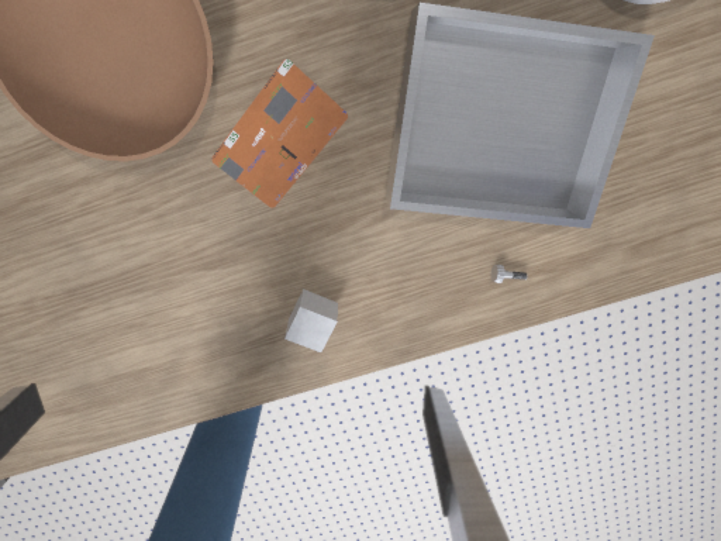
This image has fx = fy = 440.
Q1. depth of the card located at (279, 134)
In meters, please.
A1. Roughly 0.299m

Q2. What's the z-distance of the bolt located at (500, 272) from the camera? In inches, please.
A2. Roughly 13.1in

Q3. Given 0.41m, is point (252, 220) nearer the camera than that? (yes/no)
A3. Yes

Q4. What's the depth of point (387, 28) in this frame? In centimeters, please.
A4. Roughly 27.7cm

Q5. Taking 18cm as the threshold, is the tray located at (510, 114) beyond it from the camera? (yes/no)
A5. Yes

